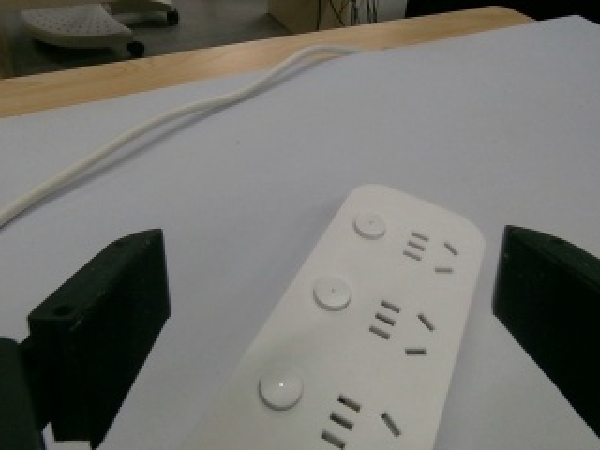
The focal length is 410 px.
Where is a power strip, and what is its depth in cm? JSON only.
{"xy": [359, 319], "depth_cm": 15.3}
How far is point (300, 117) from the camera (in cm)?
29.1
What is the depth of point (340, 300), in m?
0.16
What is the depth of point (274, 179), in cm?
24.7
